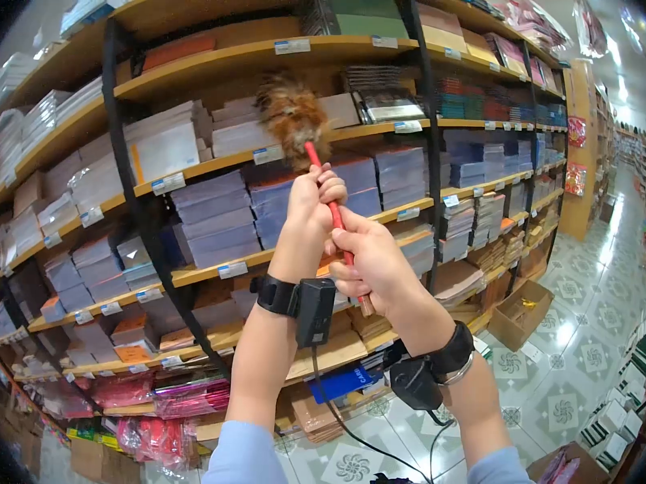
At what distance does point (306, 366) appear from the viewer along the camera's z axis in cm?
97.3

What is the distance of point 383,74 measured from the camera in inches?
27.08

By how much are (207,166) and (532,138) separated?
1567mm

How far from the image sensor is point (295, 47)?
0.468 m

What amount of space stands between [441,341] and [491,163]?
1.064 metres

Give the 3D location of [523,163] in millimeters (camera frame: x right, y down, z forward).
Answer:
(1126, -443, 1011)

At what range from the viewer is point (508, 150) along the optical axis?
0.901 m

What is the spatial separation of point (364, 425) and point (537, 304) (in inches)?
66.30

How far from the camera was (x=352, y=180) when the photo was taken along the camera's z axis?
978 millimetres

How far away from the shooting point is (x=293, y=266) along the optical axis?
0.261m

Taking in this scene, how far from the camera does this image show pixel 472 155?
866mm

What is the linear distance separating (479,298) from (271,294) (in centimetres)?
188.8

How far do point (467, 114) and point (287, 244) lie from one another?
39.05 inches

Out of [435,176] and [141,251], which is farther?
[435,176]

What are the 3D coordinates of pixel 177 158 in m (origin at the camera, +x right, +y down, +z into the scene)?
(-0.372, -0.212, 0.531)

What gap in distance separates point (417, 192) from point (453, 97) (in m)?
0.421

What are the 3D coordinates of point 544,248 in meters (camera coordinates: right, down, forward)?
(2.299, 0.074, 1.831)

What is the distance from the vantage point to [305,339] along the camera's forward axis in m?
0.234

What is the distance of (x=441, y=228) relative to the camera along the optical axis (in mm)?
856
